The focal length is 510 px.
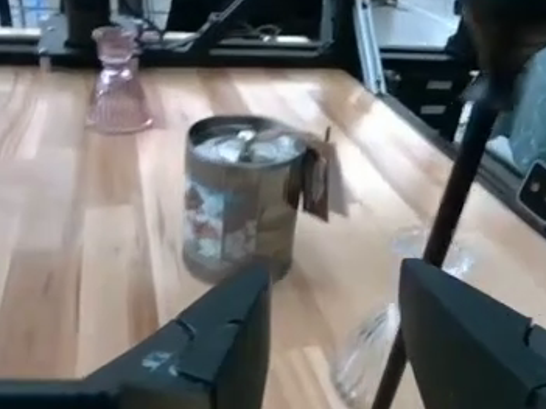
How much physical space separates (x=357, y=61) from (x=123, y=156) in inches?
17.80

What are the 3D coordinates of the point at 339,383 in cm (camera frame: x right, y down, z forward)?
(3.6, 9.7, 27.1)

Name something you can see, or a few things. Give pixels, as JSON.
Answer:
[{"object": "stem", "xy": [437, 235]}]

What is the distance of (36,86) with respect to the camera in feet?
1.981

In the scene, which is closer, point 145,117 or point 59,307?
point 59,307

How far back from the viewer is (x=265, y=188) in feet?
0.969

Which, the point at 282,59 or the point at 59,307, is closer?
the point at 59,307

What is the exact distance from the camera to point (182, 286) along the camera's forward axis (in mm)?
329

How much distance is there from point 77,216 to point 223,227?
140 millimetres

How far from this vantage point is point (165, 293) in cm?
32.2

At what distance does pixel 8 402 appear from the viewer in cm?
3.6

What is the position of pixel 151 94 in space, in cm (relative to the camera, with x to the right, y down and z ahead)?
(-14.7, -13.4, 61.8)

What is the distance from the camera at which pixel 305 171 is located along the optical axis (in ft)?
1.039

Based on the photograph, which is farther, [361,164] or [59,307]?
[361,164]

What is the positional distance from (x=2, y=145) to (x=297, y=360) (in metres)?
0.351

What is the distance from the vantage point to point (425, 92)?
82.9 cm

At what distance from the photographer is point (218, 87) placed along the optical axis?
0.666 meters

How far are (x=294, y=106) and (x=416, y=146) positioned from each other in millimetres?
162
